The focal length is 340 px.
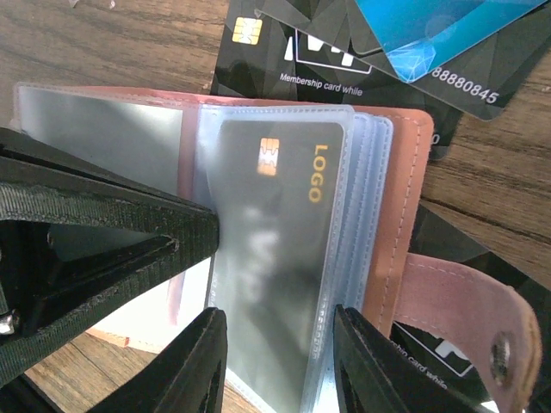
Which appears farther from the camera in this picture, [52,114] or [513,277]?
[52,114]

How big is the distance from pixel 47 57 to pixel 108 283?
0.136 metres

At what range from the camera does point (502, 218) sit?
9.0 cm

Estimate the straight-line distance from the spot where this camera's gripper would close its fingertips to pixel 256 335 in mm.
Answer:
16

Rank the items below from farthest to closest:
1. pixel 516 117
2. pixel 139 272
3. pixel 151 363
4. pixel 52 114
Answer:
pixel 52 114
pixel 139 272
pixel 516 117
pixel 151 363

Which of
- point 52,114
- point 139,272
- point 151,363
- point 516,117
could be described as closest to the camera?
point 151,363

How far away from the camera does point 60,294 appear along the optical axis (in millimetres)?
109

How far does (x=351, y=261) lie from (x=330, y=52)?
0.066 metres

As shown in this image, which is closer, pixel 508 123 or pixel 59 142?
pixel 508 123

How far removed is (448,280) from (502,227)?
21 millimetres

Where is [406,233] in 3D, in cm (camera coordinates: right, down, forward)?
(3.4, 0.7, 8.7)

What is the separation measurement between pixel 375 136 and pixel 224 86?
2.62 inches

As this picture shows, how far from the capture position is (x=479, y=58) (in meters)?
0.087

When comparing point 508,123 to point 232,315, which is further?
point 232,315

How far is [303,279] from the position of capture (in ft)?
0.306

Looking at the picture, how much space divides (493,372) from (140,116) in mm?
131

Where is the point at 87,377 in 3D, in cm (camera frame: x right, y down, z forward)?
(-10.0, 9.1, 17.7)

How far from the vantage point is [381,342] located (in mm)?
70

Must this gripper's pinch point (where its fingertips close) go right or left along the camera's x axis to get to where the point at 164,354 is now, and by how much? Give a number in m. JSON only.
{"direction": "left", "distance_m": 0.023}

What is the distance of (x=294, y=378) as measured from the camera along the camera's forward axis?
0.321 ft

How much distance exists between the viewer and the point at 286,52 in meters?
0.113

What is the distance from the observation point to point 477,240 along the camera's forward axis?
9.3 centimetres

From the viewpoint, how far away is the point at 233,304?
115mm

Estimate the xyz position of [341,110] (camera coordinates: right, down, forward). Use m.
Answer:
(0.017, -0.024, 0.083)

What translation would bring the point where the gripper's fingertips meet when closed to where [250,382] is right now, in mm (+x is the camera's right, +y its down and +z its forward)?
(-9, 24, 15)

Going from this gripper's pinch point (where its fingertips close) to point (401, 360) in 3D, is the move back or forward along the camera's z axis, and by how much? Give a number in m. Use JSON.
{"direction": "back", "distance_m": 0.032}
